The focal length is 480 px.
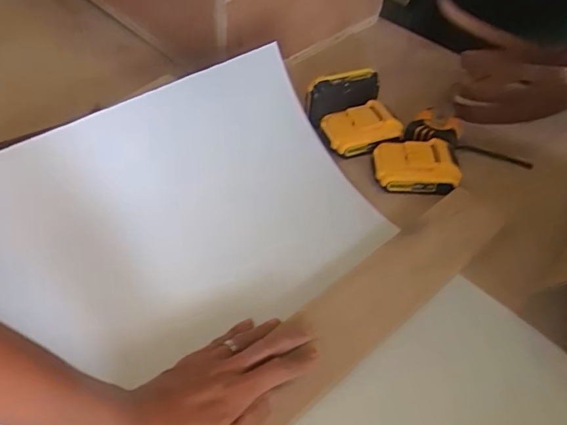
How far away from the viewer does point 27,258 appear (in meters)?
0.500

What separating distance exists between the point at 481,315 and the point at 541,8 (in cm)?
80.9

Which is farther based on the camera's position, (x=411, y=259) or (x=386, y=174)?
(x=386, y=174)

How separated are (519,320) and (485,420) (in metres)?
0.113

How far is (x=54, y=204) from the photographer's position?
50.6 centimetres

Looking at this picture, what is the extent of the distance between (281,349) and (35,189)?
29.5cm

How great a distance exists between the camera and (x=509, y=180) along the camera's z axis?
2.180ft

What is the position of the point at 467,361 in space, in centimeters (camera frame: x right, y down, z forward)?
(19.4, 15.6, 50.7)

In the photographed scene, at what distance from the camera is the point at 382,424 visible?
0.495m

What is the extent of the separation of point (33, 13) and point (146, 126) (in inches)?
23.60

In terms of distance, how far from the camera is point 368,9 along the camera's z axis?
2.970ft

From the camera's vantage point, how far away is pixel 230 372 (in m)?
0.421

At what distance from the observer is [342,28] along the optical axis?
88.9cm

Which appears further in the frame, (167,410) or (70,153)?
(70,153)

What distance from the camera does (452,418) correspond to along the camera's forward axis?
19.22 inches

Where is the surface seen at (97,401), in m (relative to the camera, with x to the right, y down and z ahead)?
(-0.139, 0.141, 0.360)

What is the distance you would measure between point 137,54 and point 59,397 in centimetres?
67.4

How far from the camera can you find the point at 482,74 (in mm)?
725

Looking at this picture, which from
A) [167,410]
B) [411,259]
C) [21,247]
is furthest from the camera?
[411,259]

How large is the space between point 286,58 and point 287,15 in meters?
0.078

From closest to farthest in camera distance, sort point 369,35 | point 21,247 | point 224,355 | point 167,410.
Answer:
1. point 167,410
2. point 224,355
3. point 21,247
4. point 369,35

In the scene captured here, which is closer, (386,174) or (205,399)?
(205,399)

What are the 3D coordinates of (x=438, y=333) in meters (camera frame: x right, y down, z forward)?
(0.166, 0.130, 0.519)
